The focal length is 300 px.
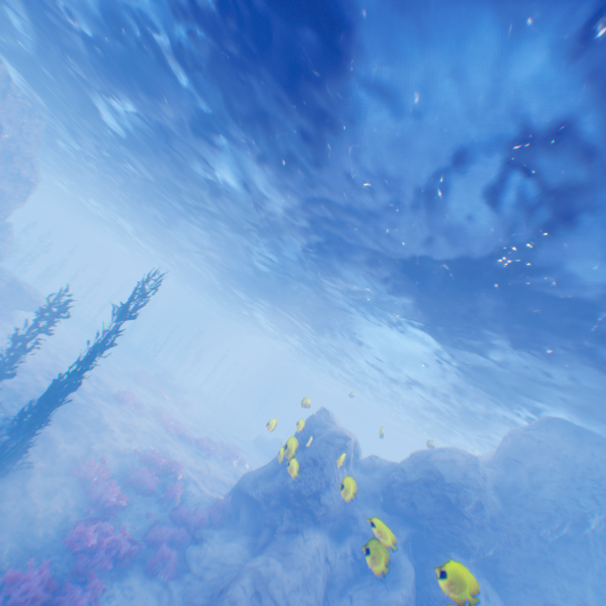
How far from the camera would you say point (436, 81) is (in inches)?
237

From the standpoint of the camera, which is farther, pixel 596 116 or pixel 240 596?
pixel 240 596

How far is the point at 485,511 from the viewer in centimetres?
1217

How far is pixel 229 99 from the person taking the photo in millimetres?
9500

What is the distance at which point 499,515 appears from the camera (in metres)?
12.4

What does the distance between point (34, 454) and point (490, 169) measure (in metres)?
18.3

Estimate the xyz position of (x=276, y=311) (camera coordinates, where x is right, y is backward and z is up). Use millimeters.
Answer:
(-2704, -30359, -901)

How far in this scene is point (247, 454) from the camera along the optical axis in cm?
2955

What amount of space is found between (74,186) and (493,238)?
40538mm

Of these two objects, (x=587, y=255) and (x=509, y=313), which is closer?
(x=587, y=255)

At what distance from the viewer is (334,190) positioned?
1035 cm

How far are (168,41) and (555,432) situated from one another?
2220 cm

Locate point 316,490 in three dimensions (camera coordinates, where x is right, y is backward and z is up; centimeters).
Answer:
(55, -1204, -743)

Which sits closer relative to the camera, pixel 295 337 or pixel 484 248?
pixel 484 248

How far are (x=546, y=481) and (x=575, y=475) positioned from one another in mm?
1358

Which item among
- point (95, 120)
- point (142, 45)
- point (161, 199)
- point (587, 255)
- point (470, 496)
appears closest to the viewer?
point (587, 255)

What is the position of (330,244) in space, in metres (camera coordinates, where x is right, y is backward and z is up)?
(1.24, -13.50, 2.59)

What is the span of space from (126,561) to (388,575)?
9427 millimetres

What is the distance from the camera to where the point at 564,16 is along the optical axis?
442cm

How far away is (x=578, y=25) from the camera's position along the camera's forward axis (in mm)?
4418

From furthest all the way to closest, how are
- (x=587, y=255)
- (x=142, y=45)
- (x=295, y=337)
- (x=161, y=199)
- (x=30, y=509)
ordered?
(x=295, y=337), (x=161, y=199), (x=30, y=509), (x=142, y=45), (x=587, y=255)

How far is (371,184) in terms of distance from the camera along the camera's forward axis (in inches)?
362

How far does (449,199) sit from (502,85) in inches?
114
